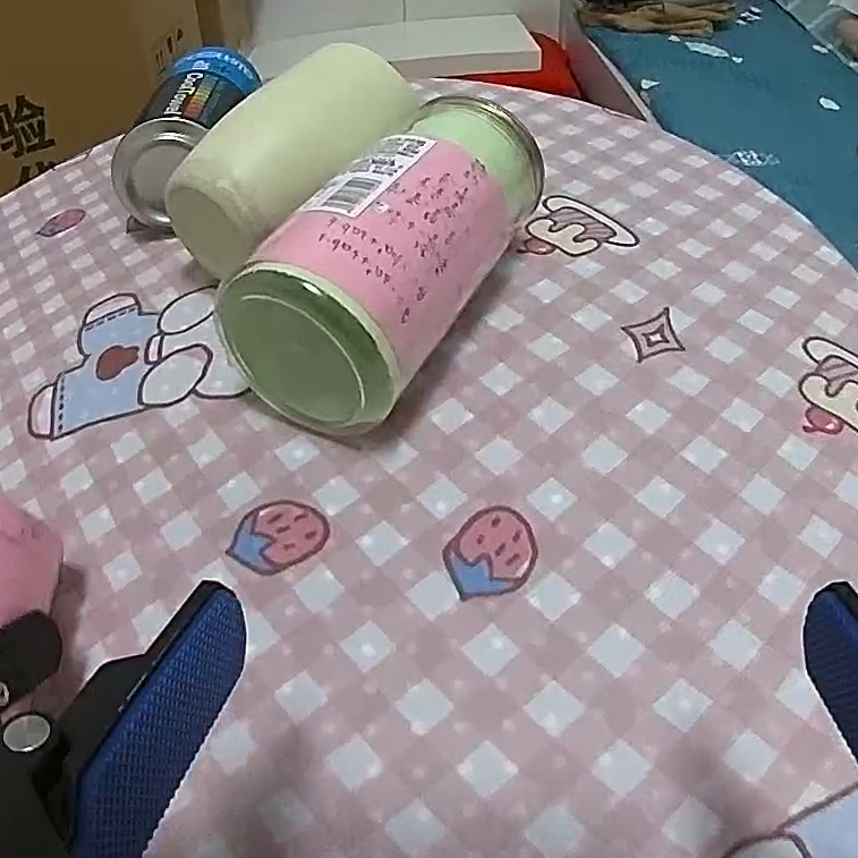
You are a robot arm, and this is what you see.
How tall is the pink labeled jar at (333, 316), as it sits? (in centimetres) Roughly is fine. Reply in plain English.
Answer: The pink labeled jar at (333, 316) stands 7 cm high.
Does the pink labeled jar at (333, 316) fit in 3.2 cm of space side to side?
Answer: No
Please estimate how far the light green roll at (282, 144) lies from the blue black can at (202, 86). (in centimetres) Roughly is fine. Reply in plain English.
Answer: As the crow flies, the light green roll at (282, 144) to the blue black can at (202, 86) is 10 cm.
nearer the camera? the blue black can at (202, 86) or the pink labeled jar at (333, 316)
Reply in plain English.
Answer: Looking at the blue black can at (202, 86) and the pink labeled jar at (333, 316), what sits nearer the lens is the pink labeled jar.
